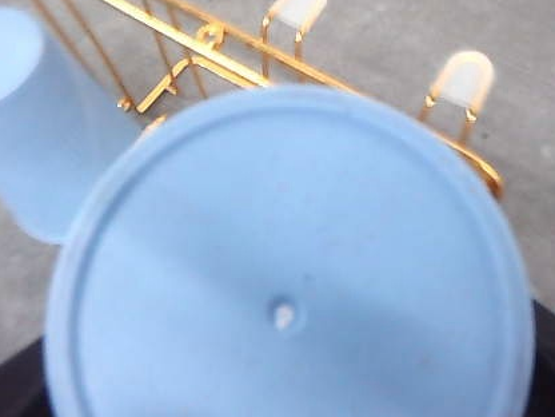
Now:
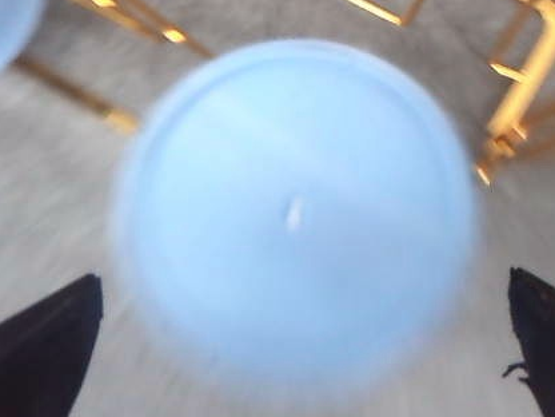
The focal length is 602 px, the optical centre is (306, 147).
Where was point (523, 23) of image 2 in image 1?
hidden
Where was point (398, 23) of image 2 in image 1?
hidden
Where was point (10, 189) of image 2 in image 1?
hidden
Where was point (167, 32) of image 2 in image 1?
hidden
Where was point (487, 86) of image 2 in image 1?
hidden
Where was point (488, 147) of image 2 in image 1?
hidden
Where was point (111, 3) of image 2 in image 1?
hidden
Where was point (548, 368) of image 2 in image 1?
on the gripper
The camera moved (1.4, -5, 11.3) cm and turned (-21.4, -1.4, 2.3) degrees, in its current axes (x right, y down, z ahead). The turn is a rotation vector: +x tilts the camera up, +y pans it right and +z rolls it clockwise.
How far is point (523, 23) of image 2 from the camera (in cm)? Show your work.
In image 1: hidden, so can't triangulate
Estimated depth: about 23.6 cm
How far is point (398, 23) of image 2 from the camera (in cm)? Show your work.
In image 1: hidden, so can't triangulate
Estimated depth: about 24.0 cm
